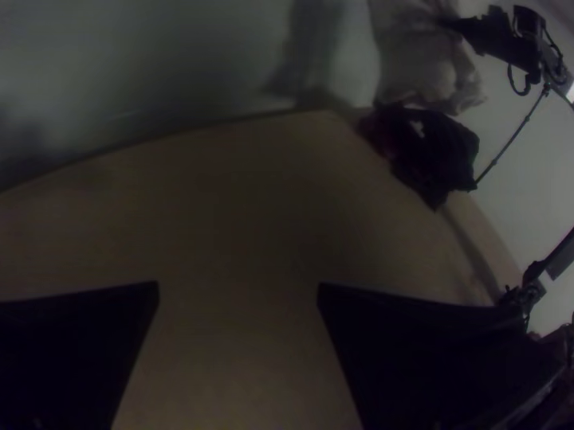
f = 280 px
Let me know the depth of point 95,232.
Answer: 288 mm
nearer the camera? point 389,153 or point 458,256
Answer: Point 458,256
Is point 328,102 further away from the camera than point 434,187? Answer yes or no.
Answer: Yes
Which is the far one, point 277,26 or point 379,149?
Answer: Point 379,149
